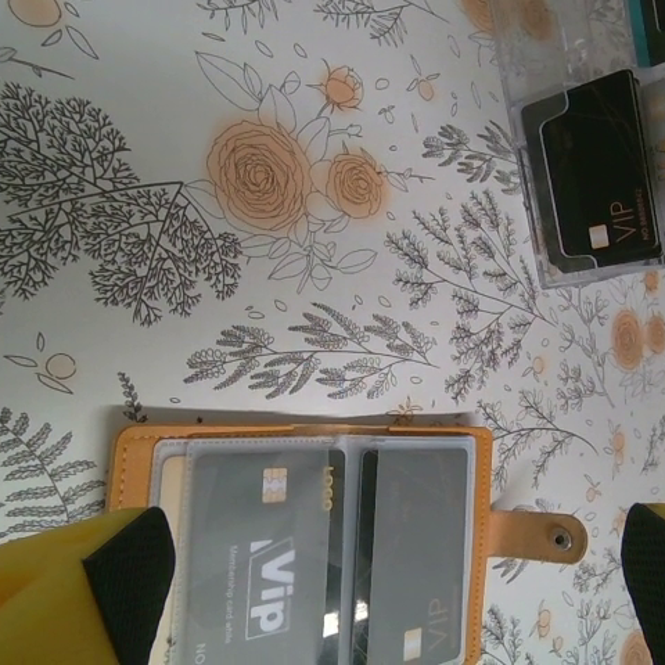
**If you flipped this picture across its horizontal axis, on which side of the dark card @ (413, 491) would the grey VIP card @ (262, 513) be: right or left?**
Left.

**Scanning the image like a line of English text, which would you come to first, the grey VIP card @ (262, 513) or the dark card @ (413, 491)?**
The grey VIP card.

